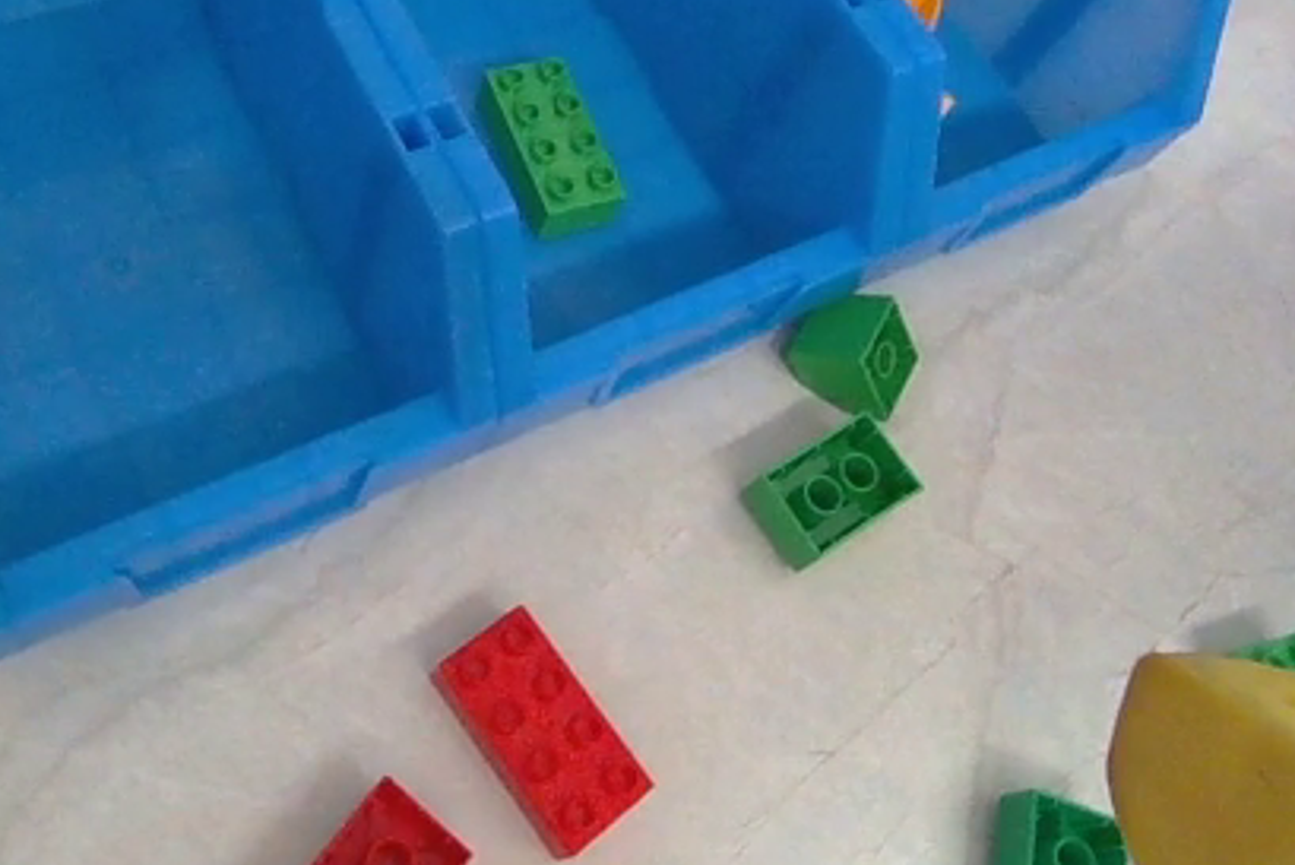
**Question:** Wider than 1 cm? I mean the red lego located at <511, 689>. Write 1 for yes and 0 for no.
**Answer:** 1

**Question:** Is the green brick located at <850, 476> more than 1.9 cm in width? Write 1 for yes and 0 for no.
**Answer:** 1

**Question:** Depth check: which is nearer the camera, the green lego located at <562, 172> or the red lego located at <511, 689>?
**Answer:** The red lego.

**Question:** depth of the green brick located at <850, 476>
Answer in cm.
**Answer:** 42.1 cm.

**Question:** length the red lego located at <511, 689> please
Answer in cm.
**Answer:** 6.2 cm.

